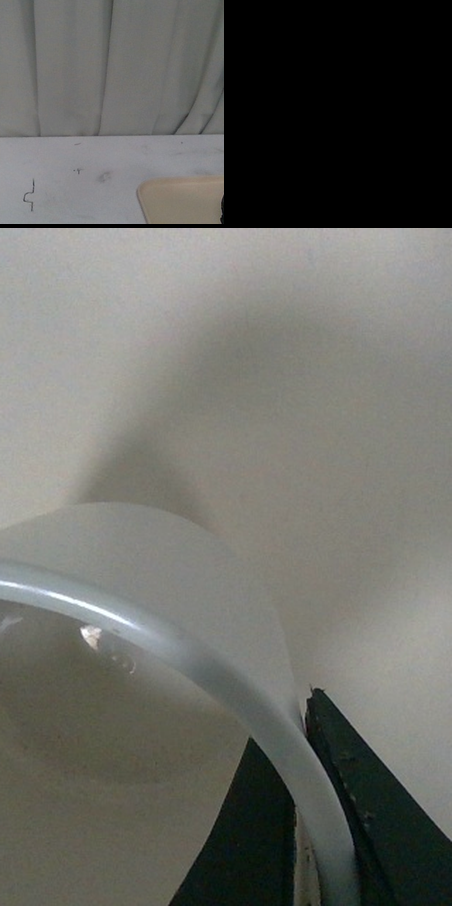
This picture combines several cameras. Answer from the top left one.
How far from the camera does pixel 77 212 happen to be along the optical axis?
41.3cm

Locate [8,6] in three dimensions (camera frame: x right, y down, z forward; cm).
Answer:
(-15.2, -15.6, 42.2)

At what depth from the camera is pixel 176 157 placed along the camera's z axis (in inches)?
22.23

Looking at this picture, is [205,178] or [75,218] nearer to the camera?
[75,218]

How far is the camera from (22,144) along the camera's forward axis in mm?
547

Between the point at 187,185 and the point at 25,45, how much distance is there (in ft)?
1.142

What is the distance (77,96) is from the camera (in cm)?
52.0

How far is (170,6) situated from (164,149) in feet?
0.853

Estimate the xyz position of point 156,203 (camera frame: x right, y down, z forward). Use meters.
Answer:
(0.066, 0.138, 0.446)

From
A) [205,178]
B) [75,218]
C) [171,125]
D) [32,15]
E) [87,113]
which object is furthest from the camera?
[171,125]

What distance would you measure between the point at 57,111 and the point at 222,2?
319mm

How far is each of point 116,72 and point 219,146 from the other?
27.1 cm

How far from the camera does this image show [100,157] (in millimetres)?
538

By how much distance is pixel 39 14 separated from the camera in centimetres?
43.0

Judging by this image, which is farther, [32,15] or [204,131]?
[204,131]

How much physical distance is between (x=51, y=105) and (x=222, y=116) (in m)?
0.336

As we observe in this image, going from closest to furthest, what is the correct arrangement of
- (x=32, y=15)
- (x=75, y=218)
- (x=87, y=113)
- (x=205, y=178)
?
(x=75, y=218), (x=32, y=15), (x=205, y=178), (x=87, y=113)

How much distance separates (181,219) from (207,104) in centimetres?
24.4

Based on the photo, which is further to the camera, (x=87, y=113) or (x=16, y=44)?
(x=87, y=113)

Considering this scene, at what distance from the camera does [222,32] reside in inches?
19.73

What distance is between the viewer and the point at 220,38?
0.506 meters

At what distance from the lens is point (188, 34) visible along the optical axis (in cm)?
50.3

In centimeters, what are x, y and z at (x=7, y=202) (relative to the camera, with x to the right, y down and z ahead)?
(-15.6, 13.6, 41.4)
